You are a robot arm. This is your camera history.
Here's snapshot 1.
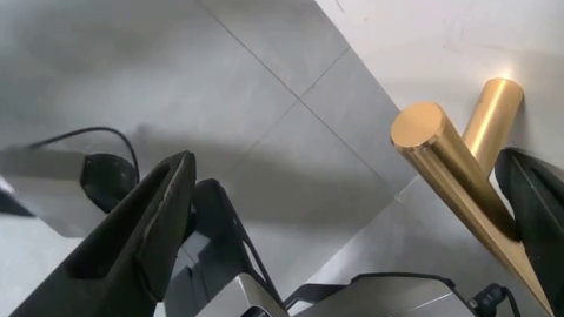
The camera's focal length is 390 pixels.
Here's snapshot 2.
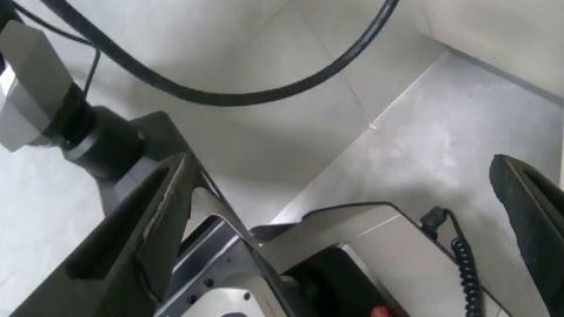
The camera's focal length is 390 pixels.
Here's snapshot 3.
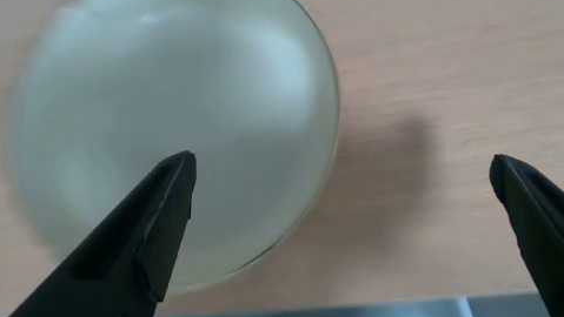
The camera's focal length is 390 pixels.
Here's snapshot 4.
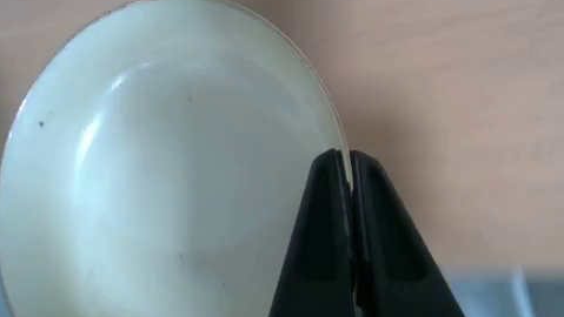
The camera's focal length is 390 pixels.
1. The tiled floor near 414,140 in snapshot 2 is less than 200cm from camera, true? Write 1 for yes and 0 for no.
1
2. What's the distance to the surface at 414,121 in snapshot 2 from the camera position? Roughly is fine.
Its depth is about 90cm.
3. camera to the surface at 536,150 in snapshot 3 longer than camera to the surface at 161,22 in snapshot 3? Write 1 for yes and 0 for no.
0
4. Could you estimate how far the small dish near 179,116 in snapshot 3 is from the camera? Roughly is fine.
The small dish near 179,116 in snapshot 3 sits about 22cm away.
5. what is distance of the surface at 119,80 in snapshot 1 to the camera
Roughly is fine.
58cm from the camera.
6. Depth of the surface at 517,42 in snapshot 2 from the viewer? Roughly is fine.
The camera is 63cm from the surface at 517,42 in snapshot 2.
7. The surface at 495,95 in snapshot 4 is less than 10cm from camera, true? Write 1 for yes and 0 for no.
0
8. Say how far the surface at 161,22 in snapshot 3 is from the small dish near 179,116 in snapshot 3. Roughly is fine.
It's about 6cm.
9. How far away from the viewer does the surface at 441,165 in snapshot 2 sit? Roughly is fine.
Its depth is about 81cm.
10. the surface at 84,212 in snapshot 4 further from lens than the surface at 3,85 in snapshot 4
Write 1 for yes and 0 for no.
0
